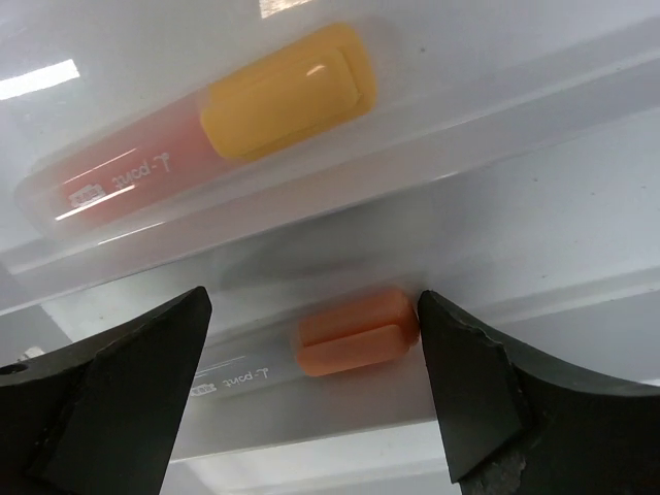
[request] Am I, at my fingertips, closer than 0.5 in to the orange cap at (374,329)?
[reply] no
